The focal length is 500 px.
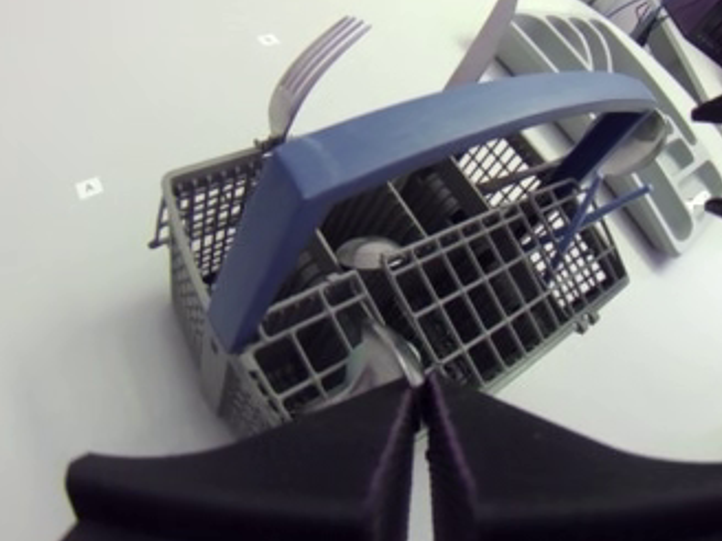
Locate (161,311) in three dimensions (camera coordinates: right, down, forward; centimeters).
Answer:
(-12.4, 2.5, 29.2)

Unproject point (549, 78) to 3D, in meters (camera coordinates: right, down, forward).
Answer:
(0.062, -0.065, 0.150)

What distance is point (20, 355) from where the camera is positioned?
246mm

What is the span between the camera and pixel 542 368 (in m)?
0.365

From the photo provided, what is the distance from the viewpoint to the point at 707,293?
0.499 m

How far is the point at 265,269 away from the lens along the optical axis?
0.432 ft

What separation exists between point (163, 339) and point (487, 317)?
189 mm

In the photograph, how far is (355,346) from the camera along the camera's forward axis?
0.615ft

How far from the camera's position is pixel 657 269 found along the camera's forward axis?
0.479 m

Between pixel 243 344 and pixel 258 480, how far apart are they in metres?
0.123

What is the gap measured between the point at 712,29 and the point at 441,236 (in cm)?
138.3

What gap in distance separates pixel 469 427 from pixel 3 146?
38.6cm

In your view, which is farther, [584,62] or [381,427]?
[584,62]

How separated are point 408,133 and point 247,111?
309 mm

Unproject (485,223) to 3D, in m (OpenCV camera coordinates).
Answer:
(0.060, -0.023, 0.234)

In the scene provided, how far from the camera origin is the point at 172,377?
0.276 metres

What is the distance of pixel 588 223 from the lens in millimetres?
251

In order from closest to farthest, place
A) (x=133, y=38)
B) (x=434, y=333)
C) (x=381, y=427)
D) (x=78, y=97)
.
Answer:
(x=381, y=427) → (x=434, y=333) → (x=78, y=97) → (x=133, y=38)

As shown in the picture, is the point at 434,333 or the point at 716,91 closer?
the point at 434,333

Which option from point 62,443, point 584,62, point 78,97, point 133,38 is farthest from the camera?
point 584,62

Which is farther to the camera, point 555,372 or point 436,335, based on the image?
point 555,372

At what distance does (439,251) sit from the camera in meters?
0.211

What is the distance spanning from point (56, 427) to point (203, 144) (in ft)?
0.753
